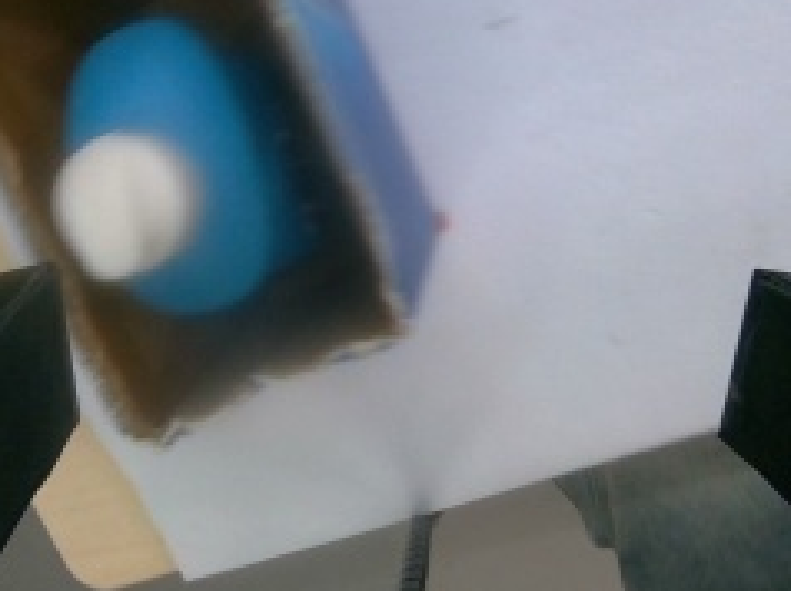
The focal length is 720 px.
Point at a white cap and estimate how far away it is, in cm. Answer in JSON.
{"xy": [127, 184], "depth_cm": 16.2}
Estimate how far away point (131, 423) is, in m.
0.22
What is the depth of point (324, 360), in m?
0.20
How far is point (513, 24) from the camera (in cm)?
32.4
